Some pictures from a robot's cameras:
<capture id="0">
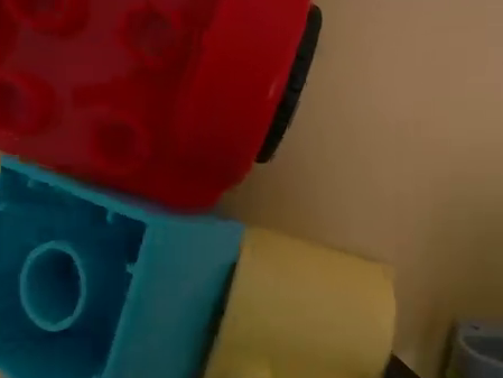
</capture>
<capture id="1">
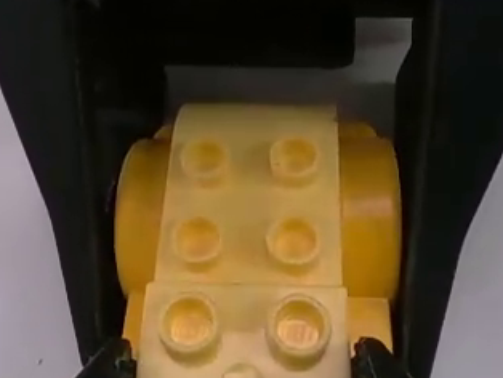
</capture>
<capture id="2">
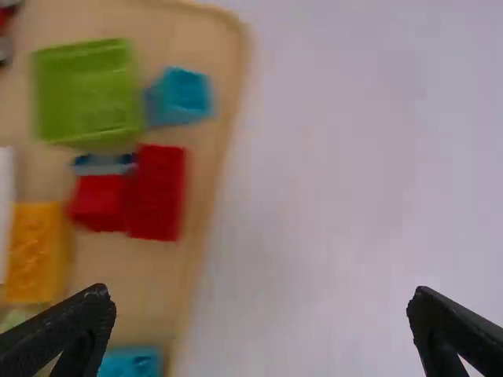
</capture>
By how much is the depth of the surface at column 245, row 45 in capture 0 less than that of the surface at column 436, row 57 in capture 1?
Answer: 41 millimeters
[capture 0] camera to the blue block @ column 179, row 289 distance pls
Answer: 60 millimeters
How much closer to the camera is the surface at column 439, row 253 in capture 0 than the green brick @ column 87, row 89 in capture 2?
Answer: 120 millimeters
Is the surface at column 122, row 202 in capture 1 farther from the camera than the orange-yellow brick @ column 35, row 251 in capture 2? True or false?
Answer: false
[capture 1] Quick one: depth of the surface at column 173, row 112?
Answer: 167 millimeters
